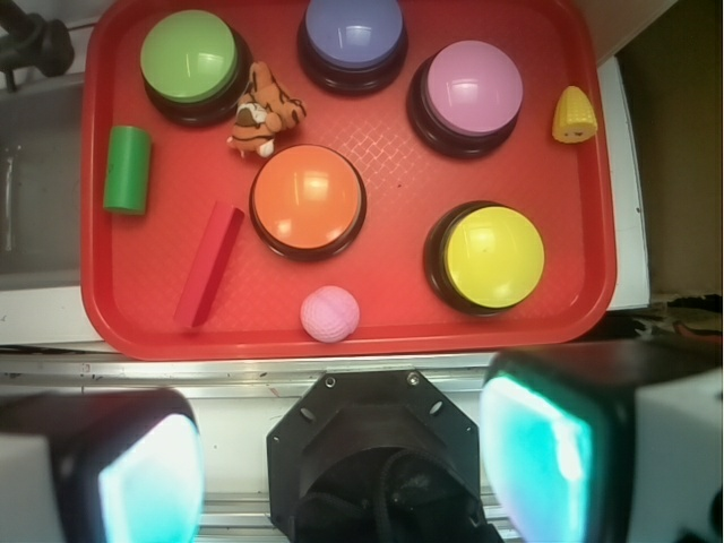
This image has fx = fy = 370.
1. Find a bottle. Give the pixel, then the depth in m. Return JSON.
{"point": null, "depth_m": null}
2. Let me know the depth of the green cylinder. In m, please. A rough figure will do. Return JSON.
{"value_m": 0.27}
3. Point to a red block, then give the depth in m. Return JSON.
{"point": [210, 265], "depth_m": 0.27}
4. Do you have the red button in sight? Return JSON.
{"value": true}
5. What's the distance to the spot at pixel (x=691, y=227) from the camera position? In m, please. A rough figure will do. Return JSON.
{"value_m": 0.27}
